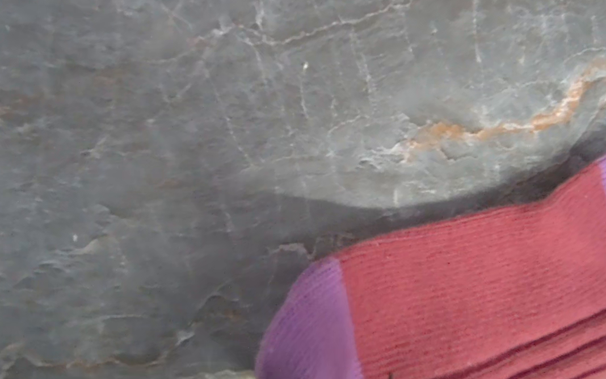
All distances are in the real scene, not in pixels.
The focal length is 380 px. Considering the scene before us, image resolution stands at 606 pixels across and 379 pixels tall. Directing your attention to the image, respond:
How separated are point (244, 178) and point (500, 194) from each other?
0.098m

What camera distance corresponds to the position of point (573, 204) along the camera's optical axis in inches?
5.64

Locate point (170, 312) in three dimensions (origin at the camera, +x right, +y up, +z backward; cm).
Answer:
(-4.1, -3.6, -12.1)

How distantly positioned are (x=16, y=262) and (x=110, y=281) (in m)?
0.025

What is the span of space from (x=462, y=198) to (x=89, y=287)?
129mm

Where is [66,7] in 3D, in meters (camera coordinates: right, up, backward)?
(-0.067, 0.048, -0.110)

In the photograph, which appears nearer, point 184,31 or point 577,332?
point 184,31

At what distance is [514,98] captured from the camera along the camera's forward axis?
0.480ft

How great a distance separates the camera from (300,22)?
126 millimetres

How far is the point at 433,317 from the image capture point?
123mm

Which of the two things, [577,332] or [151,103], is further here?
[577,332]

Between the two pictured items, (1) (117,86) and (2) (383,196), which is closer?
(1) (117,86)

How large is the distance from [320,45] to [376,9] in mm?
24

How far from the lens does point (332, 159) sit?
0.428 feet

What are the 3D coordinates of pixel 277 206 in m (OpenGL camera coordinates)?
(-0.008, -0.005, -0.127)

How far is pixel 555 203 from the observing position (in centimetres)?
14.2

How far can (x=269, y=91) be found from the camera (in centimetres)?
12.5

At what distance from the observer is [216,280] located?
12.4 centimetres

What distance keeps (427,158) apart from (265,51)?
0.220 feet

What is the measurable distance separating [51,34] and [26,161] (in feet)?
0.112

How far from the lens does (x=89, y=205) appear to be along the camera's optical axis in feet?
0.375
